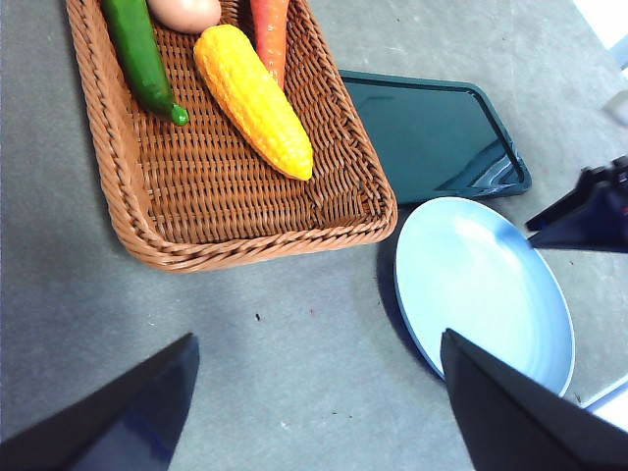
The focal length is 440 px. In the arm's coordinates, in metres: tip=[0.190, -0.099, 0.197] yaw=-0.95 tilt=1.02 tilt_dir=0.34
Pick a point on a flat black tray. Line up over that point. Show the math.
Flat black tray: pixel (432, 133)
Going straight down, the gripper lands at: (195, 449)
Offset right in the picture ≈ 0.211 m
Offset up in the picture ≈ 0.335 m
Picture right, in the arm's axes = (cos(yaw), sin(yaw)) = (cos(-0.95), sin(-0.95)) = (0.582, -0.813)
Picture up, in the arm's axes = (-sin(yaw), cos(yaw)) = (0.813, 0.582)
Move = offset right * picture right + offset up * picture up = 0.211 * (0.582, -0.813) + 0.335 * (0.813, 0.582) = (0.395, 0.023) m
New position = tip + move = (0.190, -0.099) + (0.395, 0.023) = (0.585, -0.076) m
Distance to move = sqrt(0.395^2 + 0.023^2) = 0.396 m
Lined up before moving (within 0.02 m)? 0.396 >= 0.02, so no
